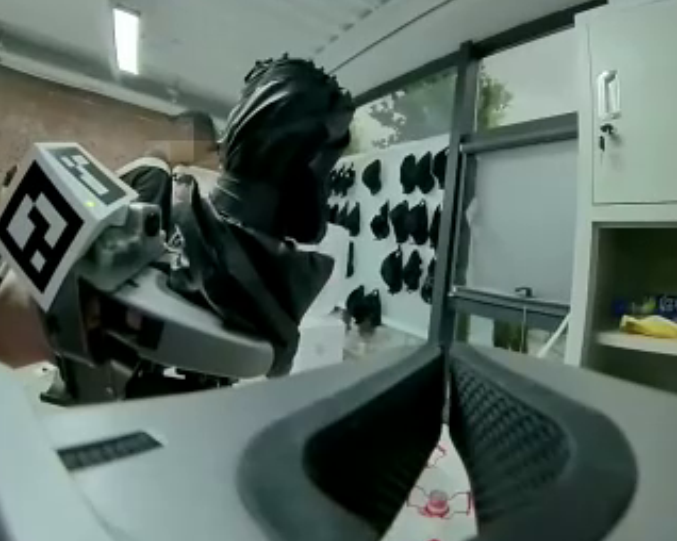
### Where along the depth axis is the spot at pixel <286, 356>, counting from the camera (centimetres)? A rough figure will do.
about 22 cm

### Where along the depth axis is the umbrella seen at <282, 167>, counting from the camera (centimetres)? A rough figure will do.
about 20 cm

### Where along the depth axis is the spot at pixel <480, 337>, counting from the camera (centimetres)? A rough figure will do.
about 160 cm

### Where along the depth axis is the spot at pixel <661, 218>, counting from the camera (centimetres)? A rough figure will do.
about 35 cm

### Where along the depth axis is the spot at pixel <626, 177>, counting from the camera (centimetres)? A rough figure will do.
about 39 cm

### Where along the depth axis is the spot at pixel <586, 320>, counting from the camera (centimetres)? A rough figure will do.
about 48 cm

